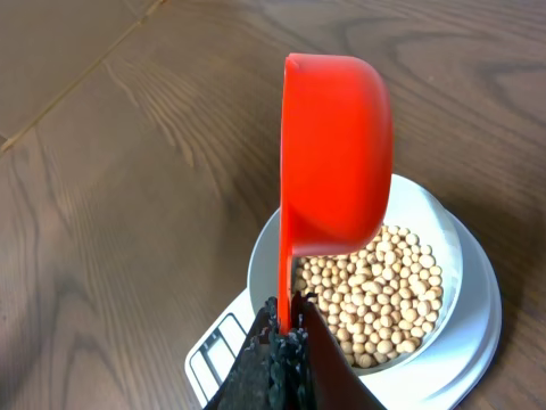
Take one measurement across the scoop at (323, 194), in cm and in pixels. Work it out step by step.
Real size ≈ 2.7 cm
Opposite edges: (281, 193), (387, 196)
Size in the image = √((387 - 281)² + (196 - 193)²) = 106 px
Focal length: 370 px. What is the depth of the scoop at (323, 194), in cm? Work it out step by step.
Depth = focal length × real size / size in the image = 370 × 2.7 / 106 = 9.4 cm
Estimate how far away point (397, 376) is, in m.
0.204
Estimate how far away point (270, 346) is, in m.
0.076
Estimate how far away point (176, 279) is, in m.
0.368
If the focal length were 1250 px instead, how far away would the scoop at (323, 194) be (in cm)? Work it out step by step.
Depth = focal length × real size / size in the image = 1250 × 2.7 / 106 = 31.8 cm
